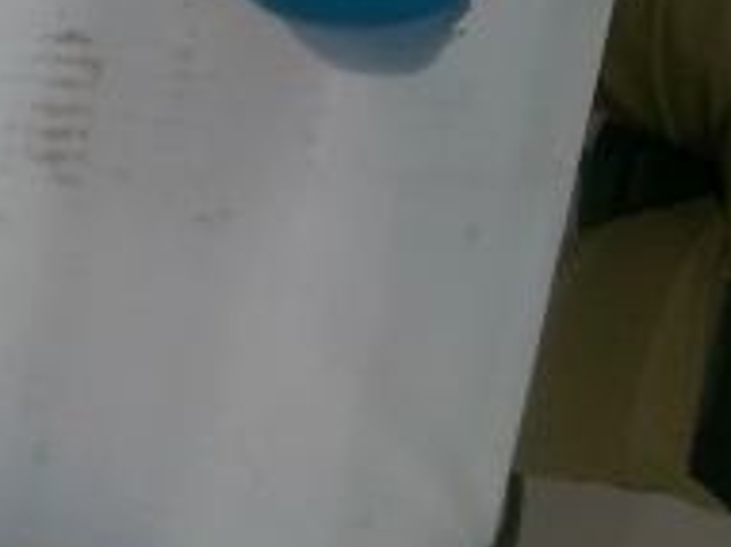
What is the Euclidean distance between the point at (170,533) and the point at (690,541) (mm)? ~937 millimetres
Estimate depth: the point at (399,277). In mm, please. 397 millimetres from the camera.
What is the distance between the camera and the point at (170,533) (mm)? Estimated at 402 millimetres.
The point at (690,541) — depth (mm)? The depth is 1159 millimetres.
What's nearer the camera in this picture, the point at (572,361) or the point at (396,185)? Closer: the point at (396,185)
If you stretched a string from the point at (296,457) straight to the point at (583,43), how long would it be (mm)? ~233 millimetres
